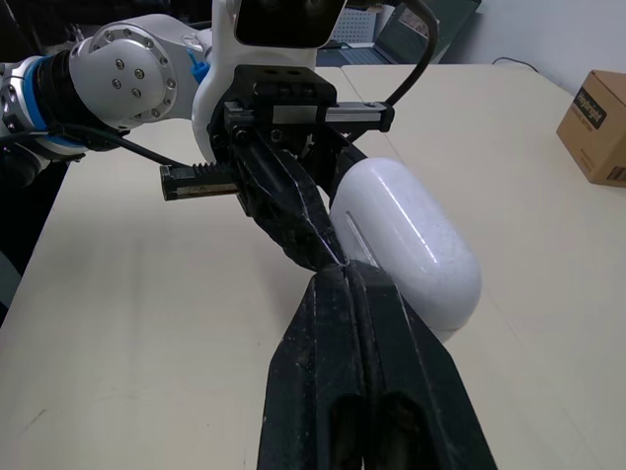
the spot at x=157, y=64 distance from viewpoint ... 20.9 cm
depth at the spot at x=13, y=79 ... 22.6 cm
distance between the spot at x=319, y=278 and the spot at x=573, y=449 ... 28.6 cm
